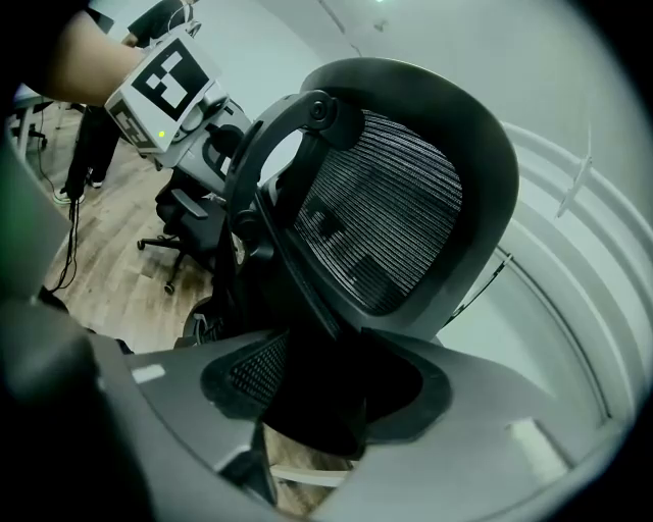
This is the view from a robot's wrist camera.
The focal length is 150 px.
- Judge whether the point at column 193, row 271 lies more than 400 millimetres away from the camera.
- Yep.
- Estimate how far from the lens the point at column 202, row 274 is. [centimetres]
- 101.0 centimetres.
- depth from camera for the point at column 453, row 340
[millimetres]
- 771 millimetres.
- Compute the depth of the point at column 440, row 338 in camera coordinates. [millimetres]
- 829 millimetres.
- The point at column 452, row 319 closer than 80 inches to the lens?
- Yep.
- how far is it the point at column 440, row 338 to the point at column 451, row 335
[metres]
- 0.078 metres.
